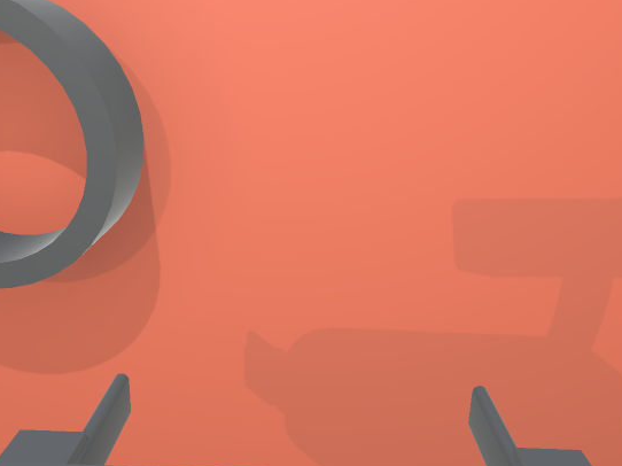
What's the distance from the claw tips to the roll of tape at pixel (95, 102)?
Roughly 9.9 centimeters.
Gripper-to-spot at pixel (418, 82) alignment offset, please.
Right 3.7 centimeters, then up 7.6 centimeters.
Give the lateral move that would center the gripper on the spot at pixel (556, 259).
Right 8.8 centimeters.
